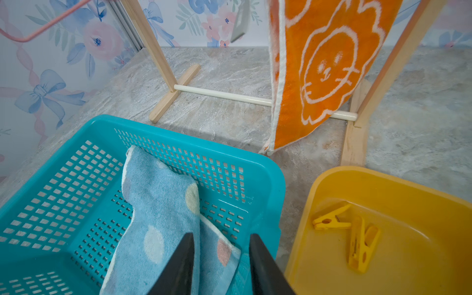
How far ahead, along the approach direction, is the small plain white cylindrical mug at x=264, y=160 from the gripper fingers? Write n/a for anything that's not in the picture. n/a
